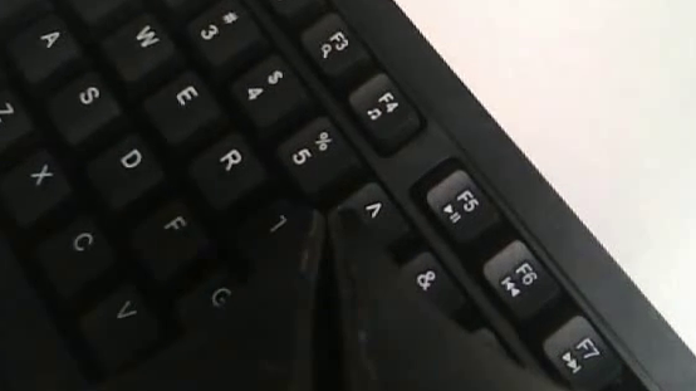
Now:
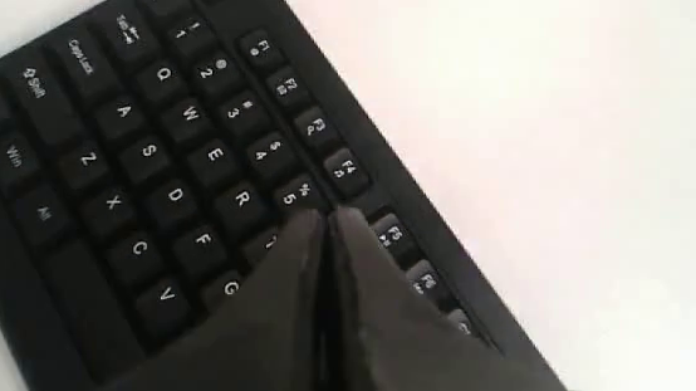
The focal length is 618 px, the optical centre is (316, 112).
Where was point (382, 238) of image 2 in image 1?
[447, 210]
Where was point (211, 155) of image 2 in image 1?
[181, 97]
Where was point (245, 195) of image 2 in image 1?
[234, 155]
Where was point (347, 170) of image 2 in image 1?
[386, 108]
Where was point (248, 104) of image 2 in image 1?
[230, 18]
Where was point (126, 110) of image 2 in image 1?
[53, 37]
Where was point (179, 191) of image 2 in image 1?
[135, 154]
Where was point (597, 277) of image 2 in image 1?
out of view
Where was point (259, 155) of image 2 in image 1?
[252, 93]
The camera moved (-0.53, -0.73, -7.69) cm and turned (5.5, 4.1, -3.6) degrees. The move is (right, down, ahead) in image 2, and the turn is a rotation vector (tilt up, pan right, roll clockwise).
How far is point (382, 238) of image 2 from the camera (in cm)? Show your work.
Same point in image 1: (447, 210)
Lens distortion: small
Without the rotation = (447, 210) rotated by (-5.5, -4.1, 3.6) degrees = (395, 277)
Disparity in y = 277 - 238 = 39 px
Pixels from centre = 277 - 112 = 165 px
Depth = (focal length * move down - pixels from centre * move ahead) / disparity = (618 * (-0.73) - 165 * (-7.69)) / 39 = (-451.14 - (-1268.85)) / 39 = 817.71 / 39 = 21.0 cm
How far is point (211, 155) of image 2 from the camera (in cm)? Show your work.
Same point in image 1: (181, 97)
Lens distortion: small
Without the rotation = (181, 97) rotated by (-5.5, -4.1, 3.6) degrees = (133, 147)
Disparity in x = 133 - 211 = -78 px
Pixels from centre = 133 - 316 = -183 px
Depth = (focal length * move right - pixels from centre * move ahead) / disparity = (618 * (-0.53) - (-183) * (-7.69)) / (-78) = (-327.54 - 1407.27) / (-78) = -1734.81 / (-78) = 22.2 cm
